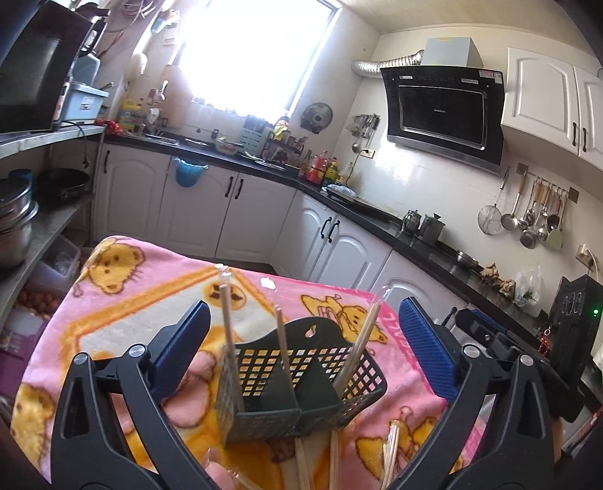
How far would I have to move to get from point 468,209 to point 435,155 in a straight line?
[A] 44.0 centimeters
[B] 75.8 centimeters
A
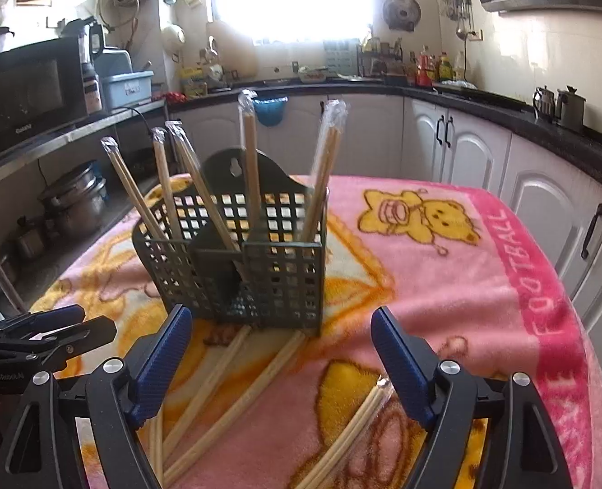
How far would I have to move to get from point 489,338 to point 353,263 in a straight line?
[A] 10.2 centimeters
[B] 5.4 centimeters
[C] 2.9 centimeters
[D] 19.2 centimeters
D
